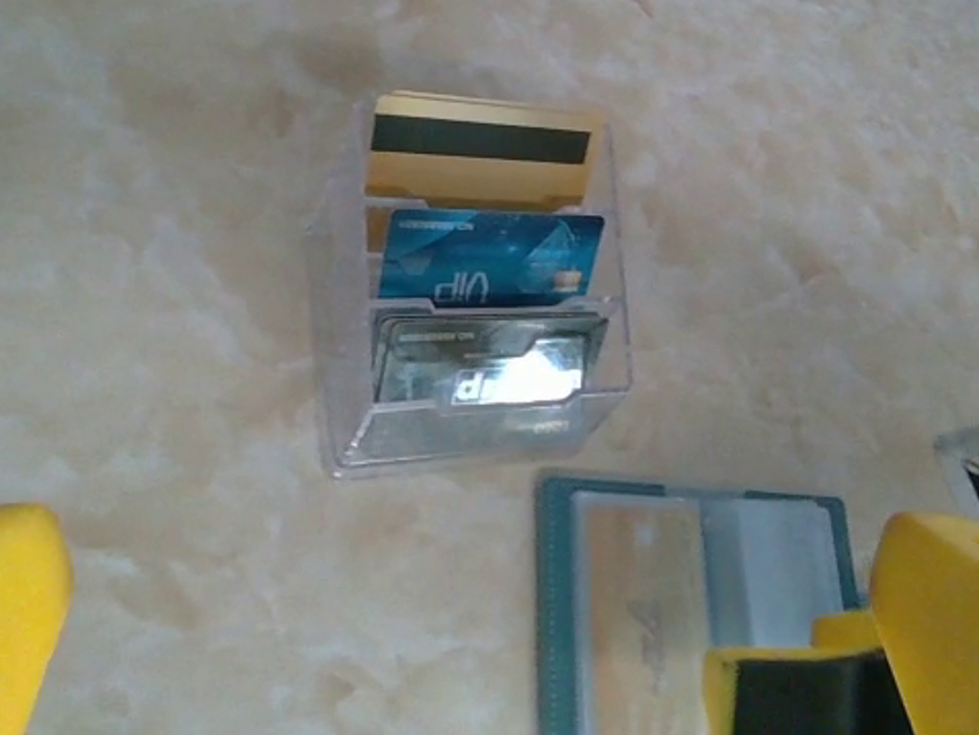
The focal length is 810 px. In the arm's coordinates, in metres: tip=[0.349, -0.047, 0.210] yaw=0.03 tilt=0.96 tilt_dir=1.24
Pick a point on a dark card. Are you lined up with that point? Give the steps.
Dark card: at (487, 366)
Going straight down, the gripper lands at: (194, 588)
Error right in the image ≈ 0.084 m
Error up in the image ≈ 0.074 m
Image right, in the arm's axes = (cos(yaw), sin(yaw)) = (cos(0.03), sin(0.03)) = (1.000, 0.030)
Image up, in the arm's axes = (-sin(yaw), cos(yaw)) = (-0.030, 1.000)
Move = error right × image right + error up × image up = 0.084 × (1.000, 0.030) + 0.074 × (-0.030, 1.000) = (0.082, 0.077) m
Target = tip + move = (0.349, -0.047) + (0.082, 0.077) = (0.431, 0.030) m
Distance to move = √(0.082² + 0.077²) = 0.112 m
Lined up (within 0.02 m)? 0.112 ≥ 0.02, so no
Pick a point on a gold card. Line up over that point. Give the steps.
Gold card: at (481, 142)
Going straight down, the gripper lands at: (194, 588)
Error right in the image ≈ 0.068 m
Error up in the image ≈ 0.145 m
Image right, in the arm's axes = (cos(yaw), sin(yaw)) = (cos(0.03), sin(0.03)) = (1.000, 0.030)
Image up, in the arm's axes = (-sin(yaw), cos(yaw)) = (-0.030, 1.000)
Move = error right × image right + error up × image up = 0.068 × (1.000, 0.030) + 0.145 × (-0.030, 1.000) = (0.064, 0.147) m
Target = tip + move = (0.349, -0.047) + (0.064, 0.147) = (0.413, 0.100) m
Distance to move = √(0.064² + 0.147²) = 0.160 m
Already lined up (within 0.02 m)? 0.160 ≥ 0.02, so no
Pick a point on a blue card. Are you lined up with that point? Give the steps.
Blue card: at (491, 255)
Going straight down, the gripper lands at: (194, 588)
Error right in the image ≈ 0.079 m
Error up in the image ≈ 0.110 m
Image right, in the arm's axes = (cos(yaw), sin(yaw)) = (cos(0.03), sin(0.03)) = (1.000, 0.030)
Image up, in the arm's axes = (-sin(yaw), cos(yaw)) = (-0.030, 1.000)
Move = error right × image right + error up × image up = 0.079 × (1.000, 0.030) + 0.110 × (-0.030, 1.000) = (0.076, 0.112) m
Target = tip + move = (0.349, -0.047) + (0.076, 0.112) = (0.425, 0.065) m
Distance to move = √(0.076² + 0.112²) = 0.135 m
Lined up (within 0.02 m)? 0.135 ≥ 0.02, so no
